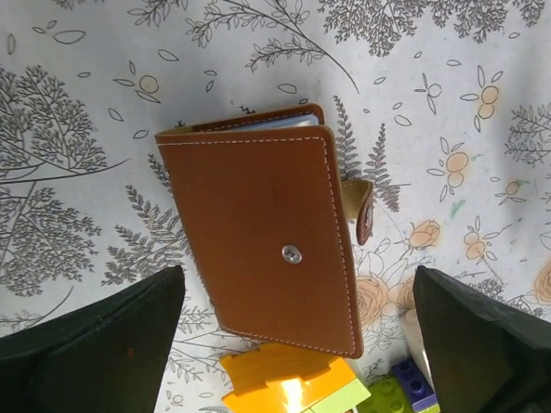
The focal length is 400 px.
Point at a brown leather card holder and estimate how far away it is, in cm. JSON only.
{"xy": [268, 203], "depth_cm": 14.9}
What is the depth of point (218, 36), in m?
0.164
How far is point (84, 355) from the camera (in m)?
0.081
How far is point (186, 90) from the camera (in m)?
0.169
